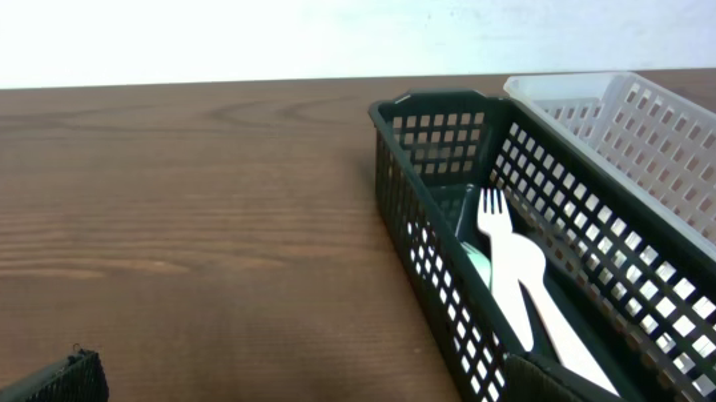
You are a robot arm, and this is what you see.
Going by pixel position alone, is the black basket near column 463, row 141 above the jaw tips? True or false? true
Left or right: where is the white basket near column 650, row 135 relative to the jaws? right
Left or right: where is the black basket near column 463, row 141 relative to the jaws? right
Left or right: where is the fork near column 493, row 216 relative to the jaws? right
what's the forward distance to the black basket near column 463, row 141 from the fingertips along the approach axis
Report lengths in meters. 0.298
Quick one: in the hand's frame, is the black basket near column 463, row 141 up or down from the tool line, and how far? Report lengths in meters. 0.030 down
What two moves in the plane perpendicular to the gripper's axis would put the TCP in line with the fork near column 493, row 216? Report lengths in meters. 0.158 right; 0.079 down
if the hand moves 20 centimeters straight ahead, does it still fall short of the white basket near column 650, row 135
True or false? true
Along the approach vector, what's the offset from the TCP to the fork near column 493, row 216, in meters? 0.248
